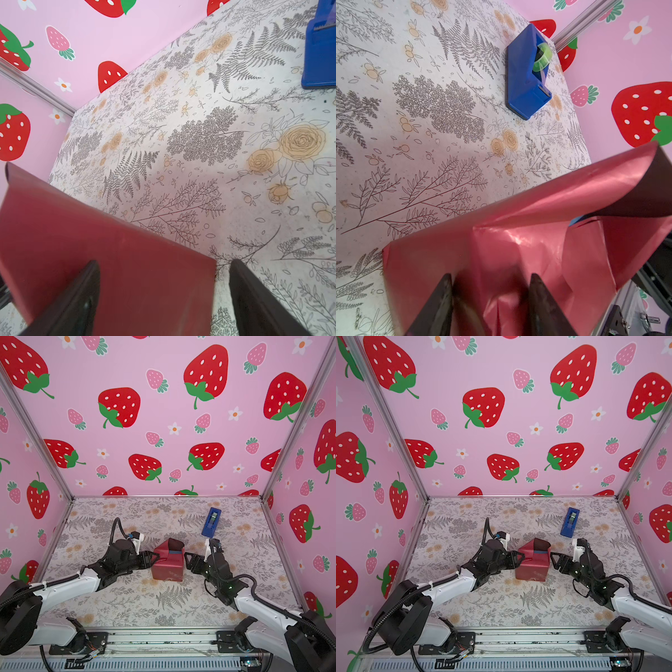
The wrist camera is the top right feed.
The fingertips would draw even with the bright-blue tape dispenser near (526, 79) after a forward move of 30.5 centimetres.
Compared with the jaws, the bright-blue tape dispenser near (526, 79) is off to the right.
